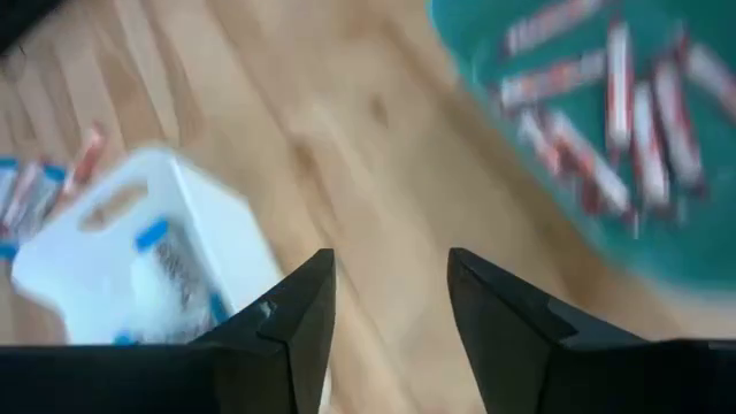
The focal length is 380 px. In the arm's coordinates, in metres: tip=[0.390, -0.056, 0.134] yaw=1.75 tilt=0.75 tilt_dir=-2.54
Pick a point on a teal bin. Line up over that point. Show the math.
Teal bin: pixel (681, 253)
Spot straight below the gripper: (460, 295)
Error right in the picture ~ 0.115 m
Error up in the picture ~ 0.018 m
Picture right, in the arm's axes = (cos(yaw), sin(yaw)) = (cos(1.75), sin(1.75)) = (-0.178, 0.984)
Picture up, in the arm's axes = (-sin(yaw), cos(yaw)) = (-0.984, -0.178)
Move = error right * picture right + error up * picture up = 0.115 * (-0.178, 0.984) + 0.018 * (-0.984, -0.178) = (-0.038, 0.110) m
Target = tip + move = (0.390, -0.056) + (-0.038, 0.110) = (0.352, 0.054) m
Length of the move = sqrt((-0.038)**2 + 0.110**2) = 0.116 m
Lined up before moving (within 0.02 m)? 0.116 >= 0.02, so no
